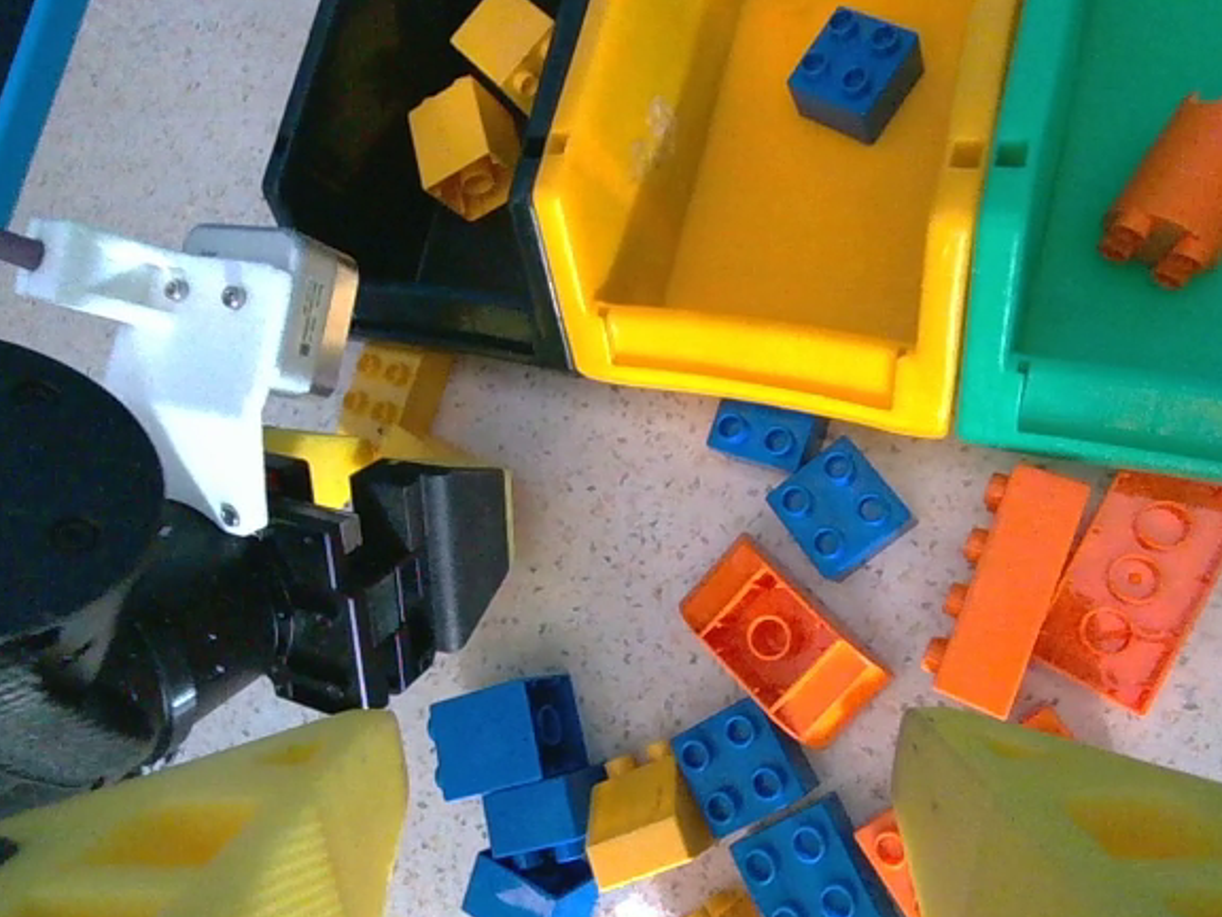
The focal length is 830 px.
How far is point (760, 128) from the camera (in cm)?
30.0
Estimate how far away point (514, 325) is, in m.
0.29
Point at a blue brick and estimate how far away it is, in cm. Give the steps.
Pixel: (836, 508)
Endpoints: (805, 464), (875, 555)
Apparent size = √((875 - 805)² + (555 - 464)²) = 115 px
Real size ≈ 3.4 cm
Depth = focal length × real size / apparent size = 830 × 3.4 / 115 = 24.5 cm
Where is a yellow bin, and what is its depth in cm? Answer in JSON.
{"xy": [743, 253], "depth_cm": 29.3}
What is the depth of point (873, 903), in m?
0.22
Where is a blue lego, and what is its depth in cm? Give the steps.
Pixel: (856, 75)
Endpoints: (812, 43), (902, 103)
Apparent size = √((902 - 812)² + (103 - 43)²) = 108 px
Real size ≈ 3.6 cm
Depth = focal length × real size / apparent size = 830 × 3.6 / 108 = 27.7 cm
